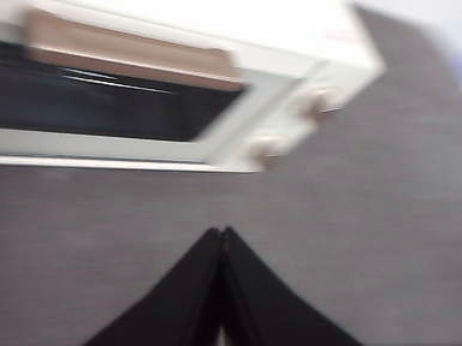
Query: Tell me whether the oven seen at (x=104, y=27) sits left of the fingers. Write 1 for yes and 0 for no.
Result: 1
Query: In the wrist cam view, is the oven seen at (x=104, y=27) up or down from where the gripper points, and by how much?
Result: 2.3 cm up.
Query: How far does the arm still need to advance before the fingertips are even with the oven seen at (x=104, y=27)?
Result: 18.9 cm.
